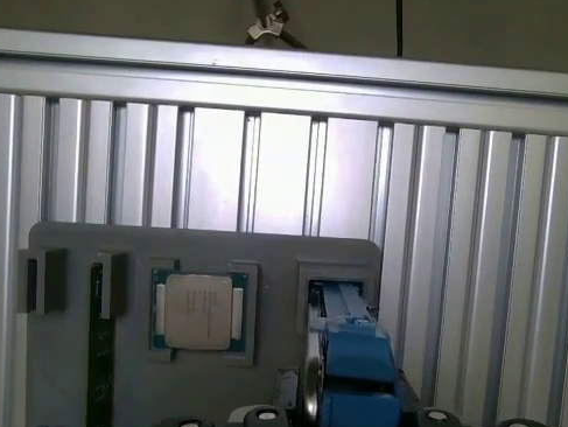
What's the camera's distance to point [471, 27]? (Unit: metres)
1.07 m.
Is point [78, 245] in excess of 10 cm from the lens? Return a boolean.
True
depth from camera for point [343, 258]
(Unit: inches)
10 in.
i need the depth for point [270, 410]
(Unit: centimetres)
12 cm.
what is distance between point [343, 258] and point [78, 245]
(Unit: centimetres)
15 cm.
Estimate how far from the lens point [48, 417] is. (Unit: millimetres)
271 mm.
